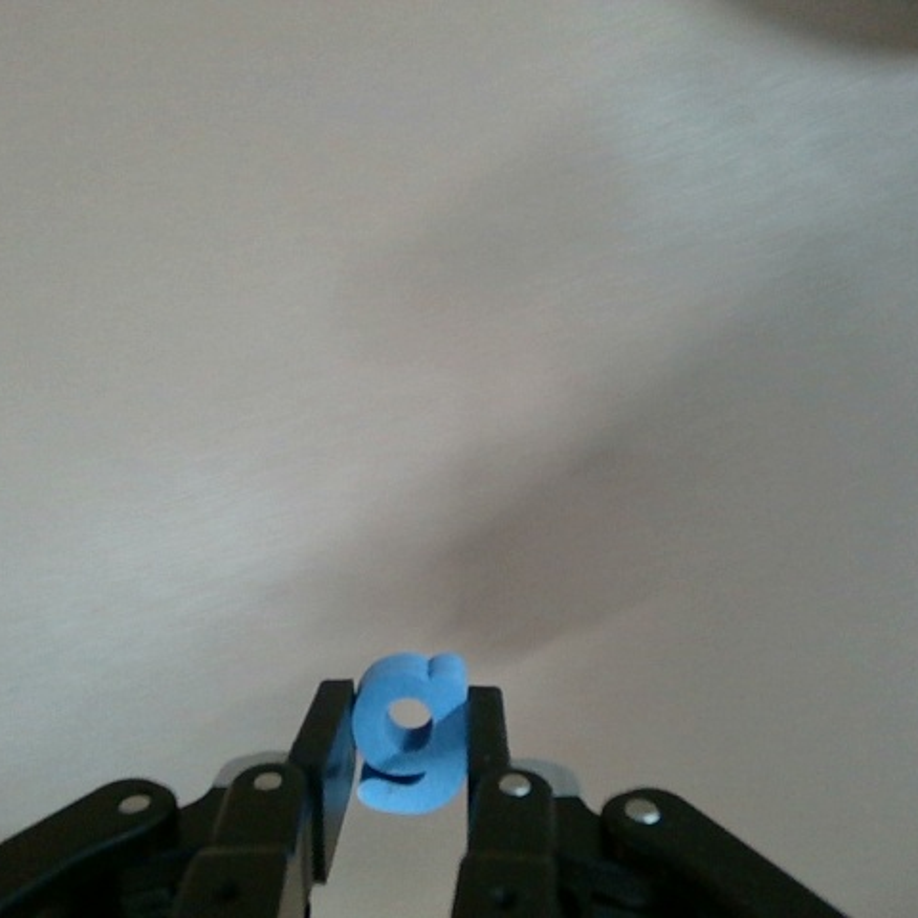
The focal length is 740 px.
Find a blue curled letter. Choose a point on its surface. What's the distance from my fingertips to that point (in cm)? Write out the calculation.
Where the fingertips would meet: at (408, 747), depth ≈ 16.4 cm
Blue curled letter: at (414, 775), depth ≈ 15.3 cm
Ahead = object depth - fingertip depth = 15.3 - 16.4 = -1.1 cm
Right of the fingertips ≈ 0.2 cm
Down from the fingertips ≈ 0.2 cm
Total distance = √(ahead² + right² + down²) = √((-1.1)² + 0.2² + 0.2²) = 1.1 cm
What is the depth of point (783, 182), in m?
0.200
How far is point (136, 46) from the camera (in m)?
0.195
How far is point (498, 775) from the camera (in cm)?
11.9
